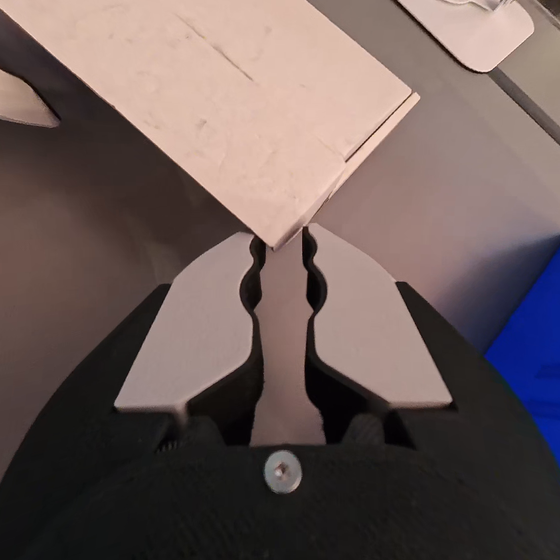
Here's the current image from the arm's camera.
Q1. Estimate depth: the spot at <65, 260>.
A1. approx. 16.7 cm

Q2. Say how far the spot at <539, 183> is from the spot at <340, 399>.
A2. approx. 31.9 cm

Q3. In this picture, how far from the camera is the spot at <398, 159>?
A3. approx. 24.0 cm

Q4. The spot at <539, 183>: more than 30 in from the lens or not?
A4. no

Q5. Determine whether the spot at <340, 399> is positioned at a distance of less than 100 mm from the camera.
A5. yes

